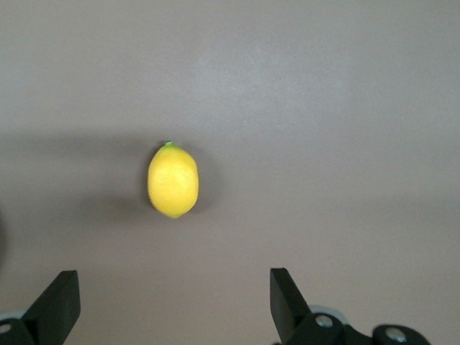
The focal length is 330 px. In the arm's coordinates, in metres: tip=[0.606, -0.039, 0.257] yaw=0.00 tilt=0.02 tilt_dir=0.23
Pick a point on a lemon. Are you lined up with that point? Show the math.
Lemon: at (173, 175)
Spot straight below the gripper: (182, 187)
Gap right in the image: about -0.011 m
Gap up in the image: about 0.014 m
Image right, in the arm's axes = (cos(yaw), sin(yaw)) = (cos(0.00), sin(0.00)) = (1.000, 0.000)
Image up, in the arm's axes = (-sin(yaw), cos(yaw)) = (0.000, 1.000)
Move = gap right * image right + gap up * image up = -0.011 * (1.000, 0.000) + 0.014 * (0.000, 1.000) = (-0.011, 0.014) m
New position = tip + move = (0.606, -0.039) + (-0.011, 0.014) = (0.595, -0.025) m
Distance to move = sqrt((-0.011)^2 + 0.014^2) = 0.018 m
Lined up (within 0.02 m)? 0.018 < 0.02, so yes
